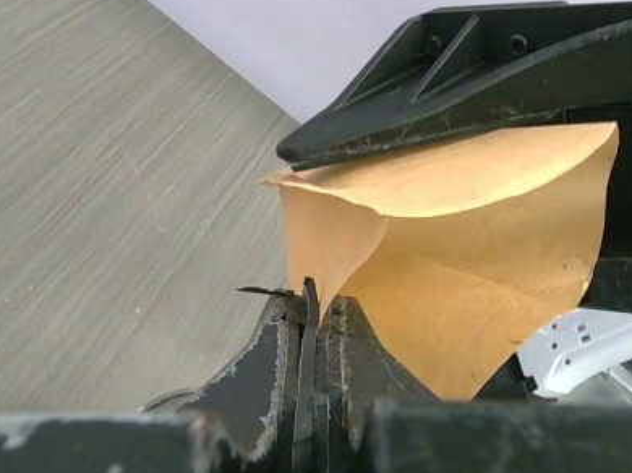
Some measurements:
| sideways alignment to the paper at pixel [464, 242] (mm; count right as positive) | 35 |
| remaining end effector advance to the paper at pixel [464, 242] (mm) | 12 |
